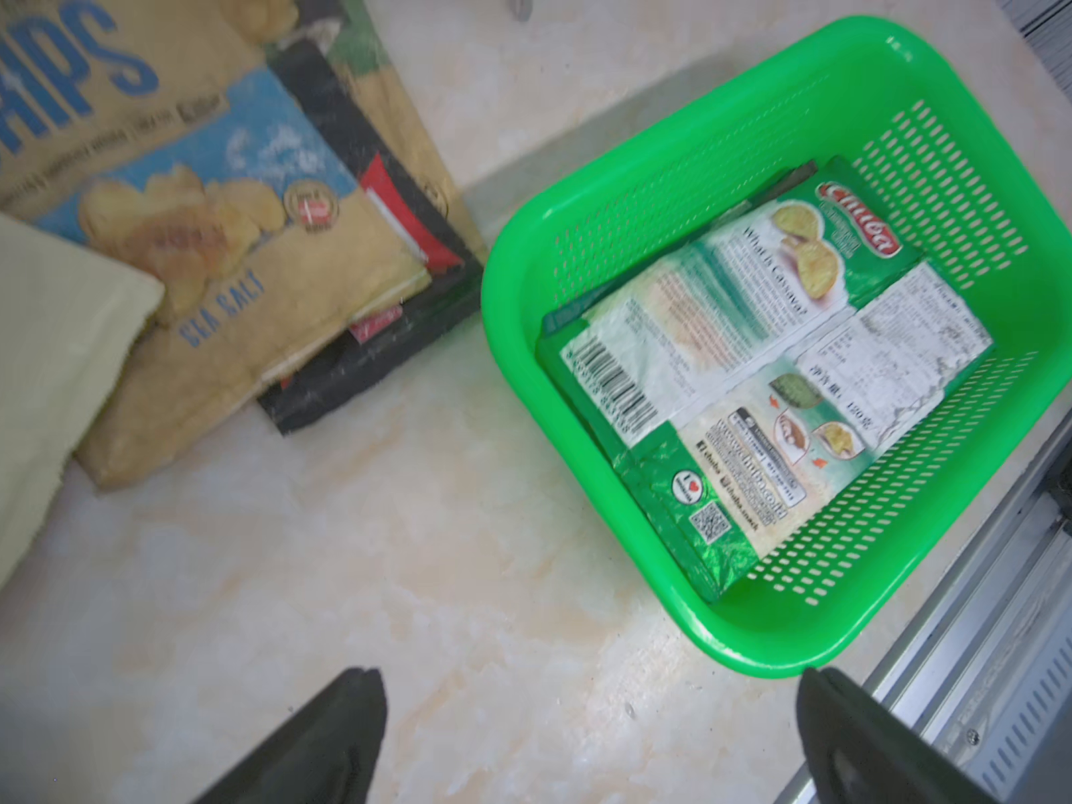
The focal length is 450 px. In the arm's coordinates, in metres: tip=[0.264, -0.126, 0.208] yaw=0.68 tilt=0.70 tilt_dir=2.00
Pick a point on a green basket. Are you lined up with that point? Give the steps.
Green basket: at (863, 96)
Where the gripper would land if lowered straight down: (510, 576)
Gap right in the image: about 0.236 m
Gap up in the image: about 0.312 m
Image right, in the arm's axes = (cos(yaw), sin(yaw)) = (cos(0.68), sin(0.68)) = (0.778, 0.629)
Image up, in the arm's axes = (-sin(yaw), cos(yaw)) = (-0.629, 0.778)
Move = gap right * image right + gap up * image up = 0.236 * (0.778, 0.629) + 0.312 * (-0.629, 0.778) = (-0.013, 0.391) m
New position = tip + move = (0.264, -0.126) + (-0.013, 0.391) = (0.251, 0.265) m
Length of the move = sqrt((-0.013)^2 + 0.391^2) = 0.391 m
Lined up (within 0.02 m)? 0.391 >= 0.02, so no
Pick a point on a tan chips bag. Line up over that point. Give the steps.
Tan chips bag: at (108, 118)
Where the gripper would land if lowered straight down: (510, 576)
Gap right in the image: about -0.223 m
Gap up in the image: about 0.228 m
Image right, in the arm's axes = (cos(yaw), sin(yaw)) = (cos(0.68), sin(0.68)) = (0.778, 0.629)
Image up, in the arm's axes = (-sin(yaw), cos(yaw)) = (-0.629, 0.778)
Move = gap right * image right + gap up * image up = -0.223 * (0.778, 0.629) + 0.228 * (-0.629, 0.778) = (-0.317, 0.037) m
New position = tip + move = (0.264, -0.126) + (-0.317, 0.037) = (-0.053, -0.089) m
Length of the move = sqrt((-0.317)^2 + 0.037^2) = 0.319 m
Already lined up (within 0.02 m)? 0.319 >= 0.02, so no
